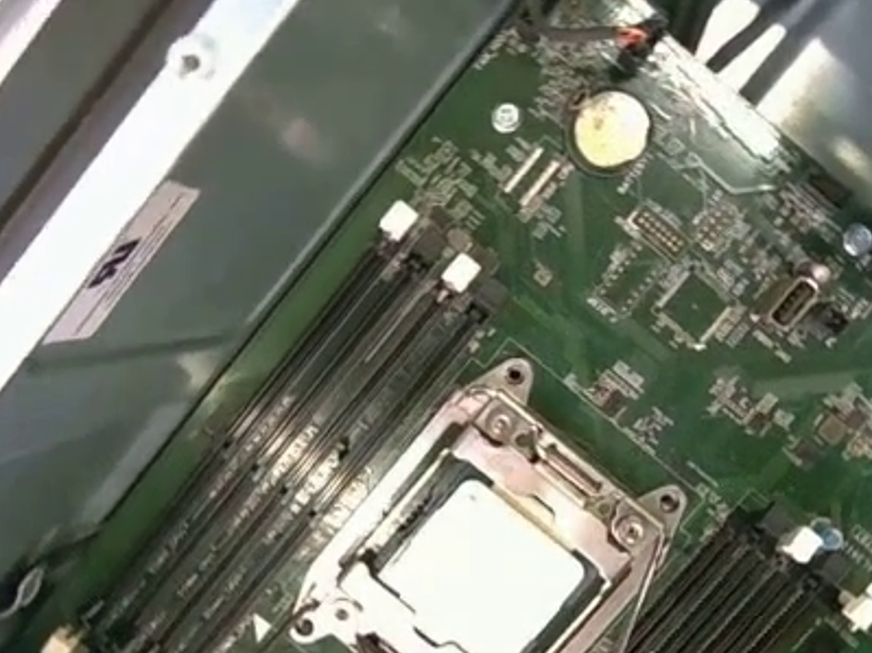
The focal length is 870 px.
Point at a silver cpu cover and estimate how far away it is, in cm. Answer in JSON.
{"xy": [492, 553], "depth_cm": 23.6}
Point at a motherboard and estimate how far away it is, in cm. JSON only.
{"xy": [604, 376], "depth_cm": 24.0}
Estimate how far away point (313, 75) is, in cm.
14.2
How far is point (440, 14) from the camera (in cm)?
18.2
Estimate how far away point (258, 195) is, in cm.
16.5
